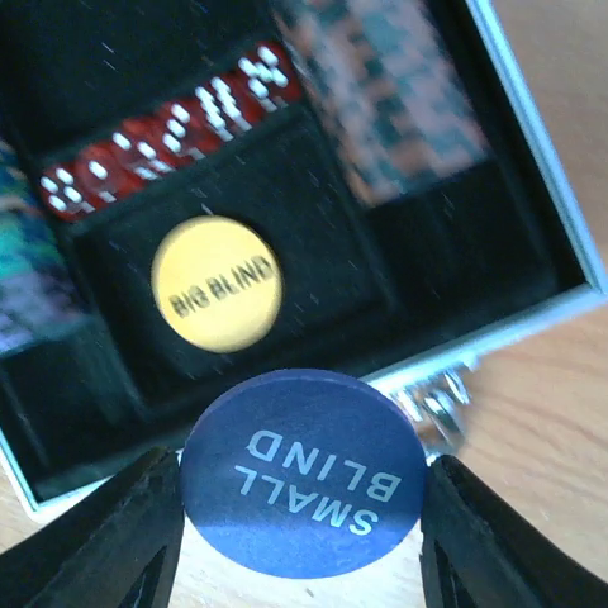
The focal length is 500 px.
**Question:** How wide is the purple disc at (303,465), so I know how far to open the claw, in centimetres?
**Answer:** Best guess: 4.4 cm.

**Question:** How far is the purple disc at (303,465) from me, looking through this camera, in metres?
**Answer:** 0.089 m from the camera.

